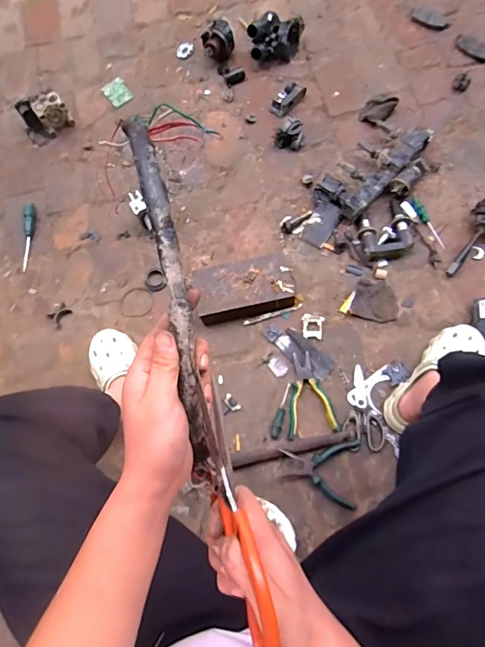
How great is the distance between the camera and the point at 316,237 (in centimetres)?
105.1

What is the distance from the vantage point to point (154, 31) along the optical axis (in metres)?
1.31

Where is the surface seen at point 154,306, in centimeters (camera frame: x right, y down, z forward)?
(-21.2, -4.1, 105.6)

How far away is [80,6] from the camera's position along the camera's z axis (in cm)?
139.1

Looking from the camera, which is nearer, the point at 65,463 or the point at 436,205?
the point at 65,463

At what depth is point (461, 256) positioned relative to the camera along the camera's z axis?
0.96 metres

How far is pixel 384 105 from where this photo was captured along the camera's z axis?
3.588ft

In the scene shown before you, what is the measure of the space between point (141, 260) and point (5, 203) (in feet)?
1.43

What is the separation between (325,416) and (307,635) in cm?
65.0

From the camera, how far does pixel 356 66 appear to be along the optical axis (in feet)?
3.90

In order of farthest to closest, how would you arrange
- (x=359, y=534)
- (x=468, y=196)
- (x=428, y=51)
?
1. (x=428, y=51)
2. (x=468, y=196)
3. (x=359, y=534)

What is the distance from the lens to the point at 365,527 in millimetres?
490

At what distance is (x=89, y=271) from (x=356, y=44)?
3.146 feet

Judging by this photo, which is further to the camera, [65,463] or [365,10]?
[365,10]

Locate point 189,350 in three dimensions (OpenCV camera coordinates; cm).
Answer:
(-4.1, 2.1, 34.0)

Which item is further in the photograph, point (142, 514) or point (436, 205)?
point (436, 205)

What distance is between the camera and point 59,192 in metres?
1.21

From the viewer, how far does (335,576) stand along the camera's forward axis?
48.0 centimetres

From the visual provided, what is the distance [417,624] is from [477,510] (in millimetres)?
122

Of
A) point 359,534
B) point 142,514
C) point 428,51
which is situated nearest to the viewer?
point 142,514

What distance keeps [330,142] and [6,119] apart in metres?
0.93

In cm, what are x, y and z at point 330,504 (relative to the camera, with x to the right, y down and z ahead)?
(18.3, 37.6, 90.5)

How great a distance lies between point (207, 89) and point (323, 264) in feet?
2.02
